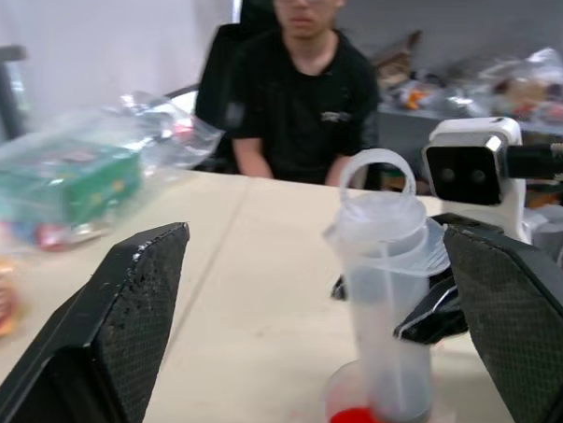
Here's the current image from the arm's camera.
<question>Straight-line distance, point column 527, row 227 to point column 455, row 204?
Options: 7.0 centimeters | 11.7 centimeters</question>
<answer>7.0 centimeters</answer>
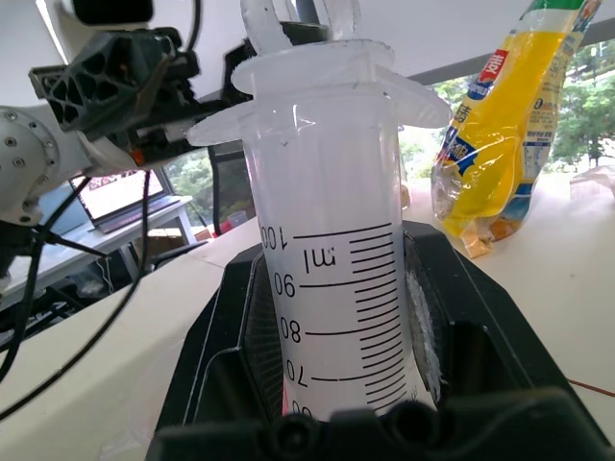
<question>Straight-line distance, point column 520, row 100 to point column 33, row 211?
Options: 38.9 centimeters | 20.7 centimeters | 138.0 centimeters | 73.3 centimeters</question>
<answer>38.9 centimeters</answer>
